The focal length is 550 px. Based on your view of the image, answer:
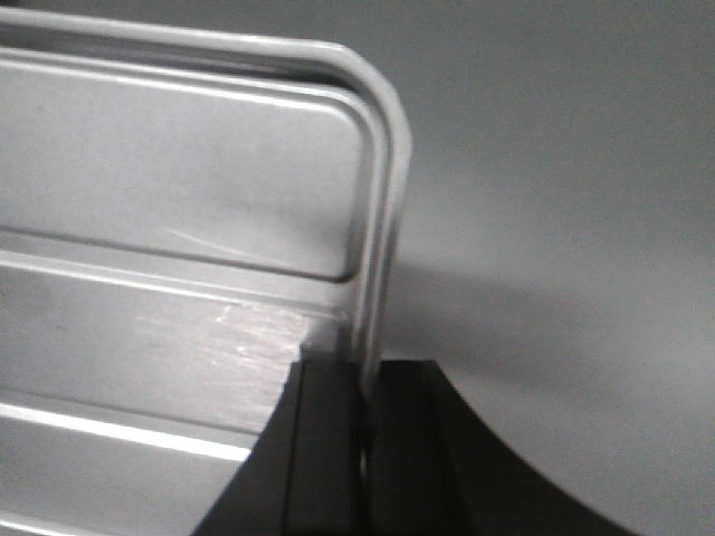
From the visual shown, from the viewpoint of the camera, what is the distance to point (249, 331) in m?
0.124

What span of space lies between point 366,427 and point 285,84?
68 mm

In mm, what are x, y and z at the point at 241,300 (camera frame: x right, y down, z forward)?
(-26, 11, 123)

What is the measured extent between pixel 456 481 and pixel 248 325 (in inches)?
2.56

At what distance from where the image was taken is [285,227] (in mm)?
118

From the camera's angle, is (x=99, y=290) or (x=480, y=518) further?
(x=99, y=290)

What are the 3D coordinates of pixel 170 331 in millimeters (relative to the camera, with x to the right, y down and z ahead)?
(-43, 19, 126)

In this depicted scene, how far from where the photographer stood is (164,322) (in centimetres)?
12.6

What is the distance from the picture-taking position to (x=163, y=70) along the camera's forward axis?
0.374 ft

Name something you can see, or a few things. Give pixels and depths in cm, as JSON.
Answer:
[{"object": "tray", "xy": [169, 190], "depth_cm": 11.9}]

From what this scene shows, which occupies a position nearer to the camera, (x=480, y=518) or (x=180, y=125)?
(x=480, y=518)

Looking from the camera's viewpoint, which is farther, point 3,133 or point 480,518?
point 3,133

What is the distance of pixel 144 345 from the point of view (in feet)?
0.420

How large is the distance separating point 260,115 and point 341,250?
0.032m

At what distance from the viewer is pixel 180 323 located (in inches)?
4.95

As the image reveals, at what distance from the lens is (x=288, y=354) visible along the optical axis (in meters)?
0.123

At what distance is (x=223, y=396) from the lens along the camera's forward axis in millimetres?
131
